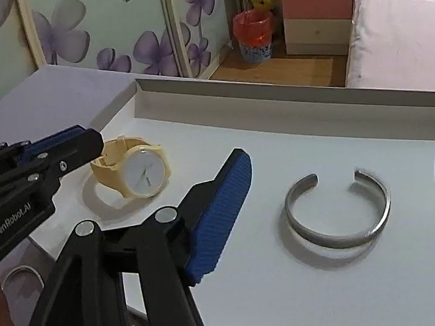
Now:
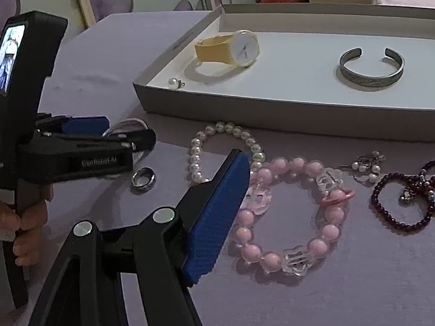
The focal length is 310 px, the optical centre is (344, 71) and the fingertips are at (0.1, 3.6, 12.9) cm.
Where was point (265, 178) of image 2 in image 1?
out of view
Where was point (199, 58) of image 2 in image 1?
[96, 176]
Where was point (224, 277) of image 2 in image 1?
out of view
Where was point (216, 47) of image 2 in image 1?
[107, 171]
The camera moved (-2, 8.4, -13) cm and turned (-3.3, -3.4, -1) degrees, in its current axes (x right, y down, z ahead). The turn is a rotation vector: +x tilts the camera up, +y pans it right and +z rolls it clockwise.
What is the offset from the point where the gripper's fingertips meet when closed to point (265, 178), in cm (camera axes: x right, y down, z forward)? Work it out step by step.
In image 1: out of view, so can't triangulate
Depth by eye ≈ 20.1 cm
Right of the camera ≈ -5.5 cm
Down from the camera ≈ 7.4 cm
Offset = (right, down, depth) - fingertips = (-5.5, 7.4, 20.1) - (0.1, 3.6, 12.9) = (-5.6, 3.8, 7.2) cm
Would the fingertips close on that exact spot? no
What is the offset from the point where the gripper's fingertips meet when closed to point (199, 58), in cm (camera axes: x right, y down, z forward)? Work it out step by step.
In image 1: (96, 176)
Lens distortion: too large to triangulate
Depth by eye ≈ 32.7 cm
Right of the camera ≈ -16.5 cm
Down from the camera ≈ -1.5 cm
Offset = (right, down, depth) - fingertips = (-16.5, -1.5, 32.7) - (0.1, 3.6, 12.9) = (-16.6, -5.1, 19.8) cm
Would the fingertips close on that exact spot? no
